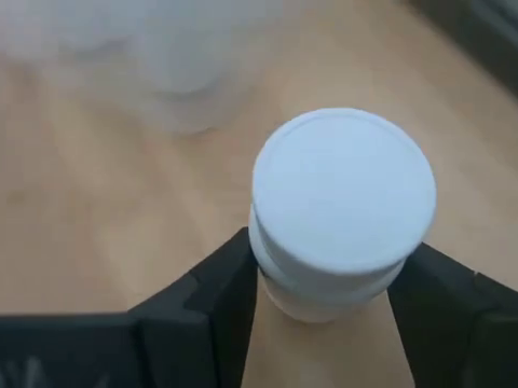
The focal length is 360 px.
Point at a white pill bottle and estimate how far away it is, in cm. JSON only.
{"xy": [343, 186], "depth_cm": 7.2}
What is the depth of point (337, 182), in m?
0.073
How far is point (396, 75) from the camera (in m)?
0.161
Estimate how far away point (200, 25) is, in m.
0.156
